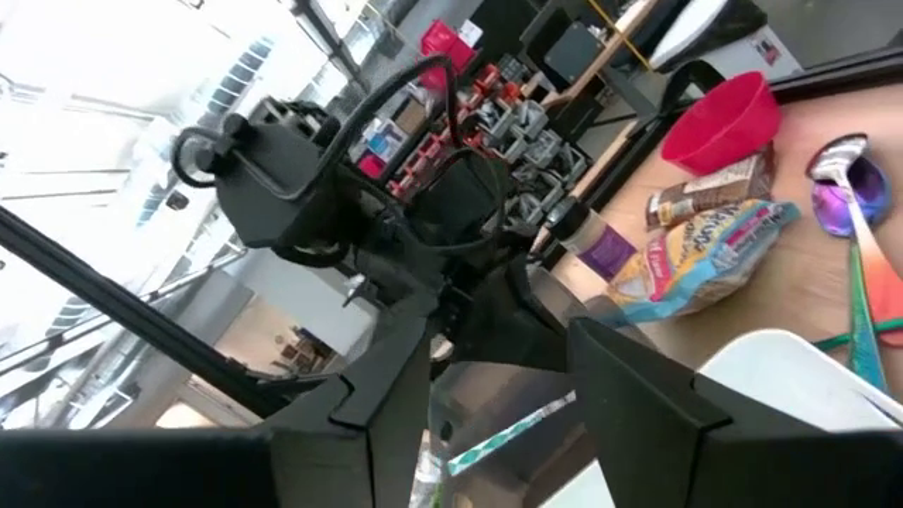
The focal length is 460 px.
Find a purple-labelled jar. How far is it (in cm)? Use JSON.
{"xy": [587, 237], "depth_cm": 45.2}
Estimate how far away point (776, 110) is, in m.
0.444
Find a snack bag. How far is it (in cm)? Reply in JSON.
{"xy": [697, 261], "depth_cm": 31.1}
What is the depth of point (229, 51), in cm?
373.1
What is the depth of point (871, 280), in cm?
25.7
